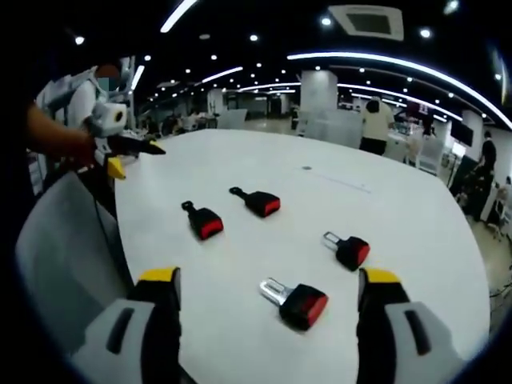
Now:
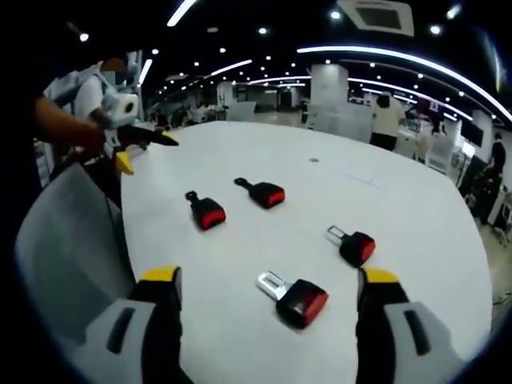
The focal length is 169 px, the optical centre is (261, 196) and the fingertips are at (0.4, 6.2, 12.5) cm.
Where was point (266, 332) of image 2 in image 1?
[268, 335]
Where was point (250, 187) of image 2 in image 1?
[246, 196]
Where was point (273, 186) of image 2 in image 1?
[268, 194]
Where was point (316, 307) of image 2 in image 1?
[317, 310]
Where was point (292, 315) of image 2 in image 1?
[295, 318]
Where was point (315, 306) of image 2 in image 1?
[316, 309]
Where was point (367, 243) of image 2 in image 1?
[362, 247]
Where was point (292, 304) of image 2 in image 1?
[295, 308]
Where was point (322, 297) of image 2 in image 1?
[323, 300]
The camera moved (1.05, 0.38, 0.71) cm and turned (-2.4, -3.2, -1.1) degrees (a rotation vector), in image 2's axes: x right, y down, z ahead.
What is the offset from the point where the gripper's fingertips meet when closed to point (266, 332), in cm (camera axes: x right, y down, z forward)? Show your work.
Same point in image 1: (268, 335)
Lens distortion: too large to triangulate
Depth by eye ≈ 14.4 cm
Right of the camera ≈ 0.5 cm
Down from the camera ≈ 15.3 cm
Offset = (right, down, depth) − fingertips = (0.5, 15.3, 14.4) − (0.4, 6.2, 12.5) = (0.1, 9.1, 1.9) cm
Is that point where the fingertips would close? no
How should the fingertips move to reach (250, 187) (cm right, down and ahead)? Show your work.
Same point in image 1: (246, 196)
Lens distortion: small
Without the rotation = (246, 196) rotated by (2.4, 3.2, 1.1) degrees = (256, 189)
Disparity in x = 256 − 250 = 6 px, too small to triangulate
Depth by eye ≈ 37.3 cm
Right of the camera = (x − centre x) × depth ÷ focal length = (250 − 261) × 37.3 ÷ 169 = -2.4 cm
Down from the camera = (y − centre y) × depth ÷ focal length = (187 − 196) × 37.3 ÷ 169 = -2.0 cm
Offset = (right, down, depth) − fingertips = (-2.4, -2.0, 37.3) − (0.4, 6.2, 12.5) = (-2.8, -8.2, 24.8) cm
Is that point where the fingertips would close? no
